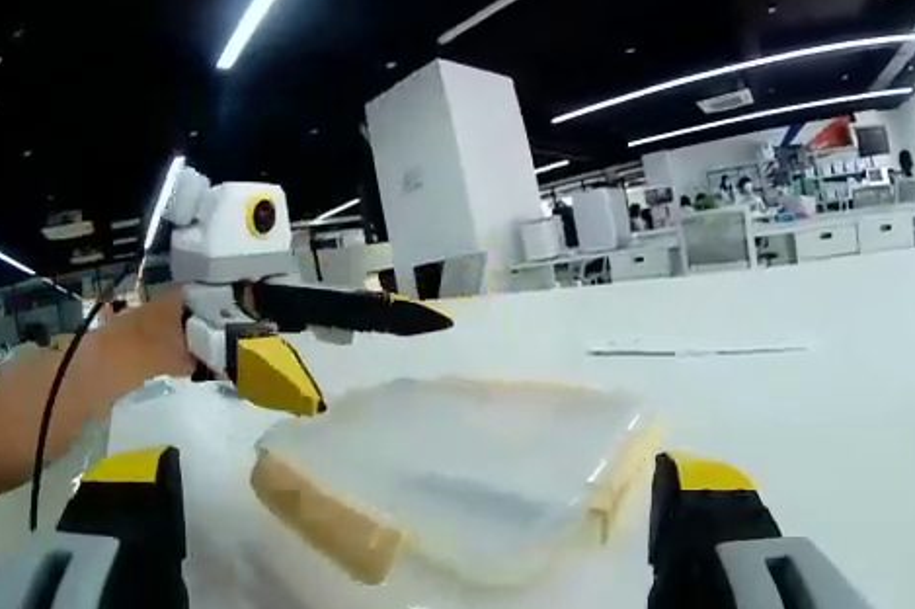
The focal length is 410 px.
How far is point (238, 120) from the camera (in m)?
3.812
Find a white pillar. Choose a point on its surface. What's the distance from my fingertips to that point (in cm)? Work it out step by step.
Where the fingertips would meet: at (452, 446), depth ≈ 12.8 cm
White pillar: at (457, 182), depth ≈ 328.4 cm
Ahead = object depth - fingertip depth = 328.4 - 12.8 = 315.6 cm
Right of the fingertips ≈ 31.0 cm
Down from the fingertips ≈ -83.0 cm
Straight-line distance = sqrt(ahead^2 + right^2 + down^2) = sqrt(315.6^2 + 31.0^2 + (-83.0)^2) = 327.8 cm
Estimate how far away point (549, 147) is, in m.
5.604
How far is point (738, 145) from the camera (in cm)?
500.6
